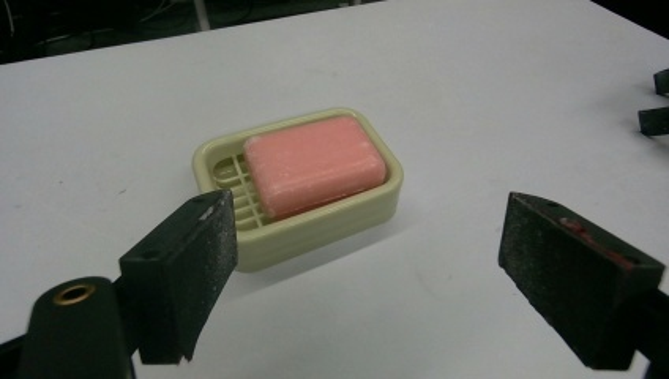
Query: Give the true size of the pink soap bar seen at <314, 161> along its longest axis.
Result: about 7.5 cm
